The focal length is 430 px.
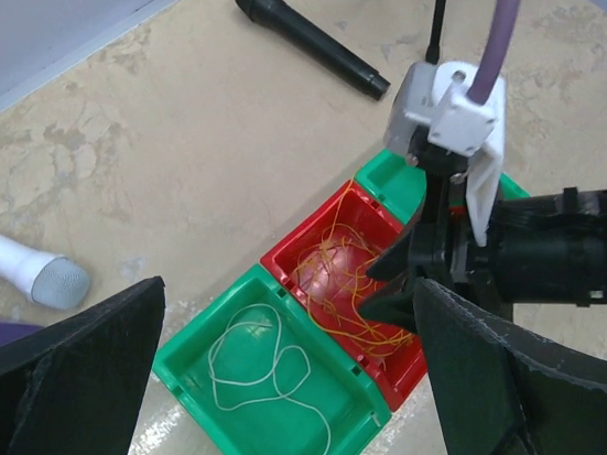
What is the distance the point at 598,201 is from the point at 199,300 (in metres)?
0.35

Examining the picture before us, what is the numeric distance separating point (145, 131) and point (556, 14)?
61.6 cm

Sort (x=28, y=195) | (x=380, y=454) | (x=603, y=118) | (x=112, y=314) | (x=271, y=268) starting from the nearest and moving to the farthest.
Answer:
1. (x=112, y=314)
2. (x=271, y=268)
3. (x=380, y=454)
4. (x=28, y=195)
5. (x=603, y=118)

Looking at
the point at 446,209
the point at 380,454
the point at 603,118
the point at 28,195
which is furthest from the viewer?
the point at 603,118

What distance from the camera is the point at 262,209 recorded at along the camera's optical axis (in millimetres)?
476

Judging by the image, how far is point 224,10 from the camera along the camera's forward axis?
57.0 cm

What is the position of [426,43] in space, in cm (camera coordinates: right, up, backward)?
(17.1, 25.4, -58.2)

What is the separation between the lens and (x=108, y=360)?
107 mm

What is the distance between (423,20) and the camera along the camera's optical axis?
0.60m

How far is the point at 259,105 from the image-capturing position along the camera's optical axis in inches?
20.61

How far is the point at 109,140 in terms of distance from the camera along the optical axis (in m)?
0.49

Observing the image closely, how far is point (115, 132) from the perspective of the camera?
1.617 ft

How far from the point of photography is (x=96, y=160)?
0.48 m

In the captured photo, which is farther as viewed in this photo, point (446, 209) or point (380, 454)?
point (380, 454)

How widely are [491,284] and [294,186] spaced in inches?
12.49

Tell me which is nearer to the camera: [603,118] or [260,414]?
[260,414]

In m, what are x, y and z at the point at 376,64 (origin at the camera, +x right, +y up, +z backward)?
(0.096, 0.216, -0.561)

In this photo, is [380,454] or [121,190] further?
[121,190]

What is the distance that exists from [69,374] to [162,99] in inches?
18.77

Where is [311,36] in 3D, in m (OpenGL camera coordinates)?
(0.010, 0.236, -0.525)

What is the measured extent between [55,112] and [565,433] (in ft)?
1.85

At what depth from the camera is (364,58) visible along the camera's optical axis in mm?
563

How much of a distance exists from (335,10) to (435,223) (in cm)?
48.3
